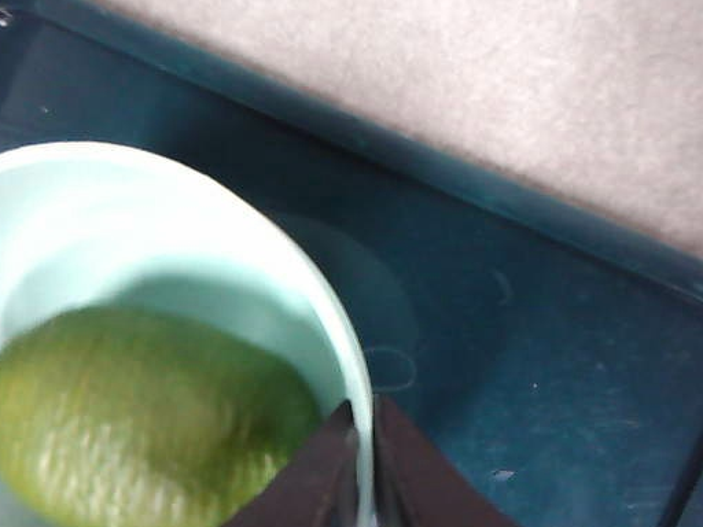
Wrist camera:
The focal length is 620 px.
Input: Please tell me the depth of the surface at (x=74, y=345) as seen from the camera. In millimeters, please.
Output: 140 millimeters
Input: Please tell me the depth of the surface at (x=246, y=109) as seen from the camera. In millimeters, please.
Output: 184 millimeters
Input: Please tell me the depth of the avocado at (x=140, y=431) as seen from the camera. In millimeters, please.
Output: 130 millimeters
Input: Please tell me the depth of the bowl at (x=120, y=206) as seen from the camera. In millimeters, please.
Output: 145 millimeters
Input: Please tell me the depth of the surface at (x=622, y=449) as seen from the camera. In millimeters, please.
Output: 164 millimeters
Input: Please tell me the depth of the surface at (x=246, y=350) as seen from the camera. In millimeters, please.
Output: 147 millimeters
